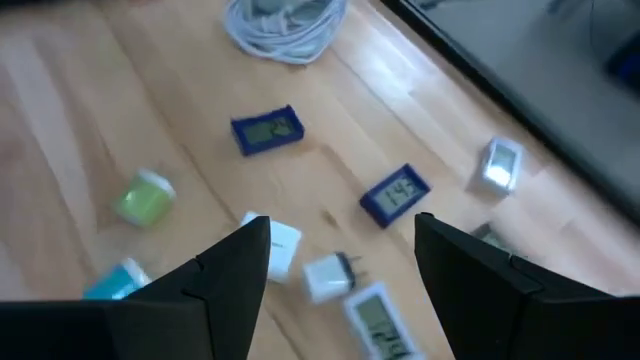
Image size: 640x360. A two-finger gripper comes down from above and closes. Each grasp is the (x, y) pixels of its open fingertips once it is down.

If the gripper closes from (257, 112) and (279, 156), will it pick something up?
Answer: Yes

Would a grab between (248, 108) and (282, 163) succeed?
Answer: Yes

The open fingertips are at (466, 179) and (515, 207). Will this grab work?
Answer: No

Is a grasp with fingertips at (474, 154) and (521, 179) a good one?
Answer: Yes

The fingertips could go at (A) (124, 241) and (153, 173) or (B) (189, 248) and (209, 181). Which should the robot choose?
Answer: A

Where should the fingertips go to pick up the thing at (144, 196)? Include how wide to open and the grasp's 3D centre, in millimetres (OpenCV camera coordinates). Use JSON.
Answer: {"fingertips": [[119, 190], [179, 229]], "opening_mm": 60, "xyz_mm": [-133, 25, 256]}

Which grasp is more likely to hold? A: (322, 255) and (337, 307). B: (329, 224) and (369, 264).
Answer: A

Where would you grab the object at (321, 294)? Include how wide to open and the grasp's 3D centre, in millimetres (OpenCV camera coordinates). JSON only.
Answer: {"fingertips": [[313, 252], [338, 314]], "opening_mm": 49, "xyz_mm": [5, 80, 252]}

